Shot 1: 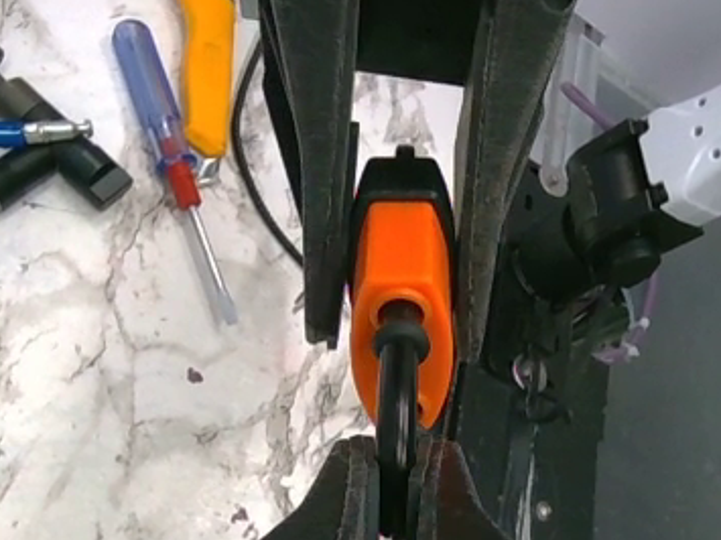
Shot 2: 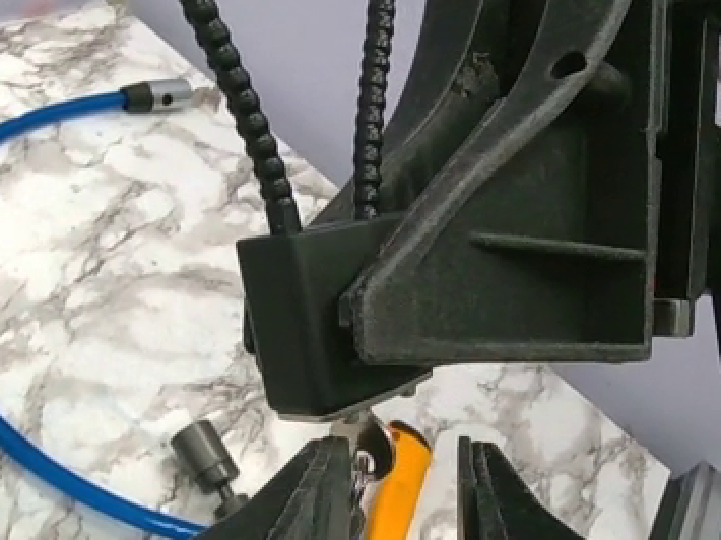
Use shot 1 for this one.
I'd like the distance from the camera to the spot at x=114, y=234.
roughly 45.4 centimeters
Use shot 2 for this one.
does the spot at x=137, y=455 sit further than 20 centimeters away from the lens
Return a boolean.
true
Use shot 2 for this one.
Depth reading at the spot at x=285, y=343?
roughly 13.5 centimeters
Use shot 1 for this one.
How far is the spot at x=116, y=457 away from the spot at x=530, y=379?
roughly 28.3 centimeters
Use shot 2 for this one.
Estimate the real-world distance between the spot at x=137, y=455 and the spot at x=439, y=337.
roughly 40.8 centimeters
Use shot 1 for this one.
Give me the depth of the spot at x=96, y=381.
roughly 41.4 centimeters
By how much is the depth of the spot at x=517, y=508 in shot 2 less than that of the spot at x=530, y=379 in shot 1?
44.8 centimeters
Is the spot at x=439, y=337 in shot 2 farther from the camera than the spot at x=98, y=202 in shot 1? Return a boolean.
false
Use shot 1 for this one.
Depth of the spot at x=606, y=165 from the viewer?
roughly 49.8 centimeters
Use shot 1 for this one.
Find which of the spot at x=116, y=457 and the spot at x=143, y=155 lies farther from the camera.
the spot at x=143, y=155
